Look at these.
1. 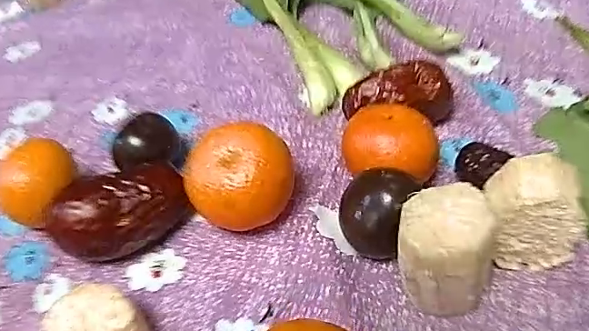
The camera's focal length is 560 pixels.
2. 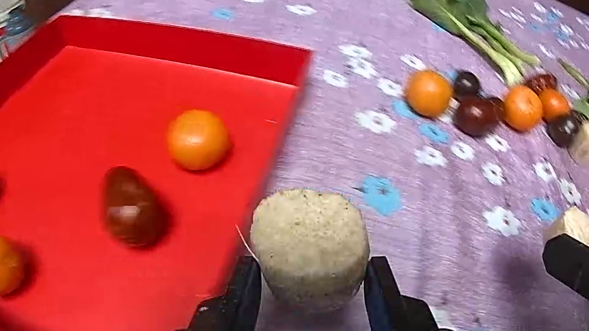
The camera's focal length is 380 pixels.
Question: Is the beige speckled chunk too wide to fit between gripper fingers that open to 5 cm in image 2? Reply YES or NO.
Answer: NO

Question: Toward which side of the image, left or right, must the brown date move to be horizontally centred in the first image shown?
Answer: Right

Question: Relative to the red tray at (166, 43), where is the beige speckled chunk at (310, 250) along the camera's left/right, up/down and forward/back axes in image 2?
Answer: Right 11.2 cm, down 11.9 cm and back 16.2 cm

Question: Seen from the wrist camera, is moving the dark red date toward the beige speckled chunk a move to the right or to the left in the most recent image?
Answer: Right

